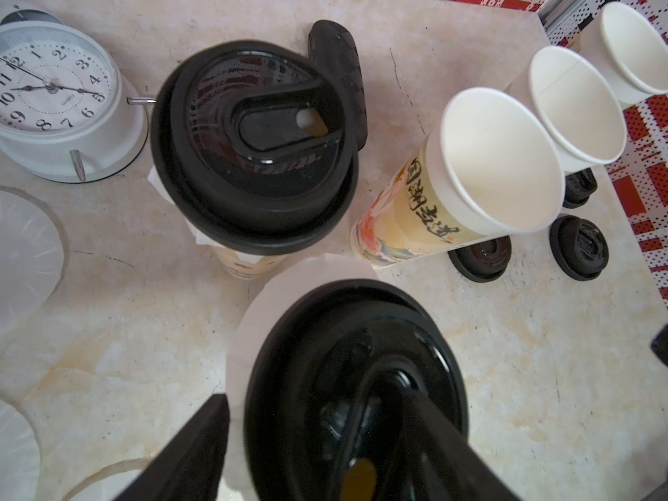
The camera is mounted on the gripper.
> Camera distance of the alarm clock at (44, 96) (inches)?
Close to 8.2 inches.
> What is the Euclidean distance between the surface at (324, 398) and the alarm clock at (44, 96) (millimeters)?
Just about 302 millimeters.
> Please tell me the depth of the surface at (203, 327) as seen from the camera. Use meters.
About 0.247 meters.
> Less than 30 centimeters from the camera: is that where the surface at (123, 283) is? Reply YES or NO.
YES
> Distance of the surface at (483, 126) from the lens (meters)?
0.196 meters or so.
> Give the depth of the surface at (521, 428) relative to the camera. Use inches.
Around 13.0 inches.
